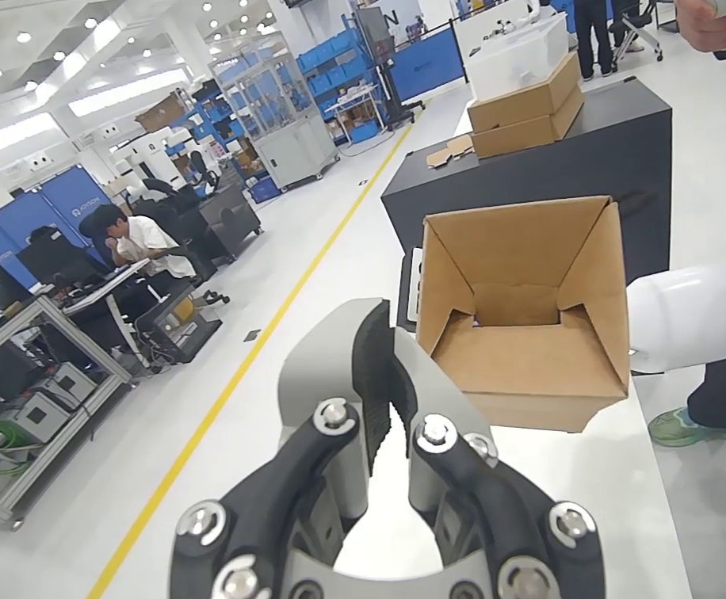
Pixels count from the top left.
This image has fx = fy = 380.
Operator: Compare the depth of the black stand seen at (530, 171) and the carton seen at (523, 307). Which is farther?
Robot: The black stand.
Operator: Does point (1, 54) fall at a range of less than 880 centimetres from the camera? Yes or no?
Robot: Yes.
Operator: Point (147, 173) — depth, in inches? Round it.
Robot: 162 inches.
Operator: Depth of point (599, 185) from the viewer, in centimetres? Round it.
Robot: Roughly 90 centimetres from the viewpoint.
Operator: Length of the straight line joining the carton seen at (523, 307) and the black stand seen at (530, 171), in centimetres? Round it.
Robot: roughly 91 centimetres
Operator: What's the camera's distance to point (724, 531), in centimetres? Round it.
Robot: It's 81 centimetres away.
